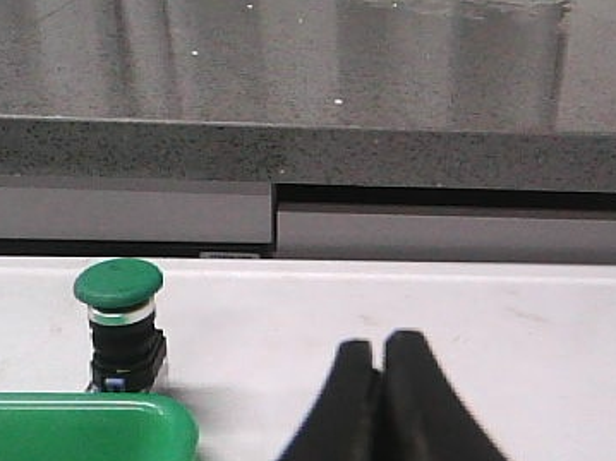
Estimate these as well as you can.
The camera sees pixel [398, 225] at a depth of 0.568 m.
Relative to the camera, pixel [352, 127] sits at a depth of 0.522 m.
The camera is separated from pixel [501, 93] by 0.594 m.
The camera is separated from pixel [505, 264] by 0.567 m.
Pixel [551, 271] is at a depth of 0.561 m.
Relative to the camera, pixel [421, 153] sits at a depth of 0.526 m.
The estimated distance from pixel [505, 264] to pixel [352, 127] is 0.145 m.
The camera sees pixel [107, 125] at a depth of 0.527 m.
